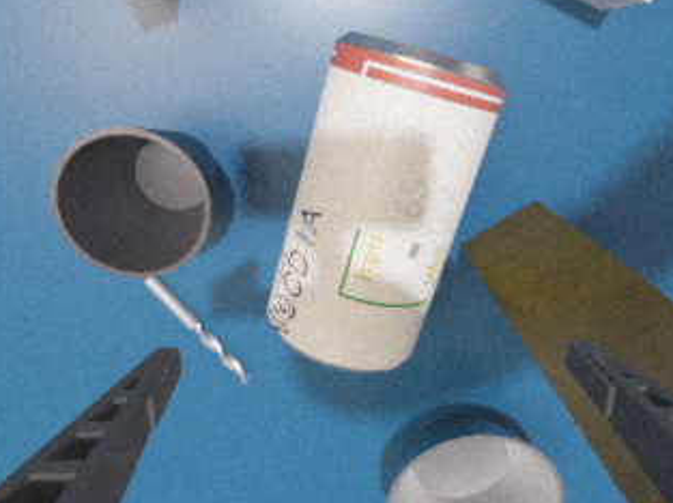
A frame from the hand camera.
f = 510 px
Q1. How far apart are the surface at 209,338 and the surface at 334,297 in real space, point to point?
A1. 0.10 metres

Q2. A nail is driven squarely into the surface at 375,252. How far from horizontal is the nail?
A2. 88°

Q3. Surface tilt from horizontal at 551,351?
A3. 90°

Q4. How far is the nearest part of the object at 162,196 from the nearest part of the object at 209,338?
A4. 0.03 metres

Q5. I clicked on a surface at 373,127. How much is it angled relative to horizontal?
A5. 25°

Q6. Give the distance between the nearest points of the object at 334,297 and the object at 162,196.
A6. 0.03 metres

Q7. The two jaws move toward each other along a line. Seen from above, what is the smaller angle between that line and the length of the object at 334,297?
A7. 75°

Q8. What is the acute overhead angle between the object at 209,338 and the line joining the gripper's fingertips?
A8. 53°

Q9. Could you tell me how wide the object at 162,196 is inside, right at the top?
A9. 0.05 metres

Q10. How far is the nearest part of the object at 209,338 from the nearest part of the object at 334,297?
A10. 0.05 metres

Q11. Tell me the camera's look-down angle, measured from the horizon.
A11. 68°

